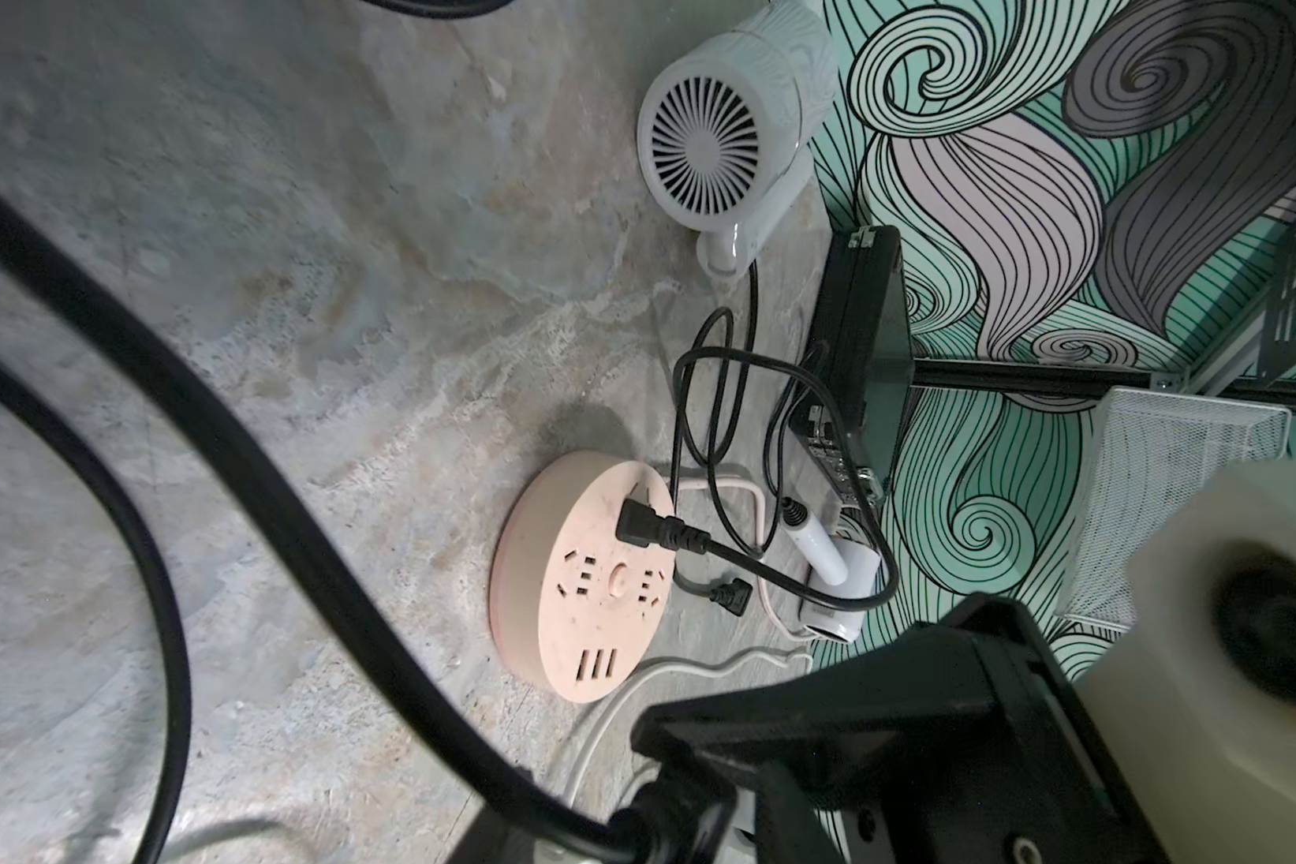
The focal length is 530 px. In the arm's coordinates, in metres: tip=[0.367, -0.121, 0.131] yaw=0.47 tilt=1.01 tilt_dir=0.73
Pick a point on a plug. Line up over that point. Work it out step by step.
Plug: pixel (640, 841)
Going straight down, the gripper lands at: (304, 605)
Offset right in the image ≈ -0.005 m, after correcting for the viewing angle (in raw pixels, the point is right of the landing spot)
Offset up in the image ≈ -0.007 m
Image right, in the arm's axes = (cos(yaw), sin(yaw)) = (cos(0.47), sin(0.47)) = (0.892, 0.453)
Image up, in the arm's axes = (-sin(yaw), cos(yaw)) = (-0.453, 0.892)
Move = offset right × image right + offset up × image up = -0.005 × (0.892, 0.453) + (-0.007) × (-0.453, 0.892) = (-0.001, -0.009) m
Target = tip + move = (0.367, -0.121) + (-0.001, -0.009) = (0.366, -0.130) m
Distance to move = √((-0.001)² + (-0.009)²) = 0.009 m
Lined up before moving (within 0.02 m)? 0.009 < 0.02, so yes
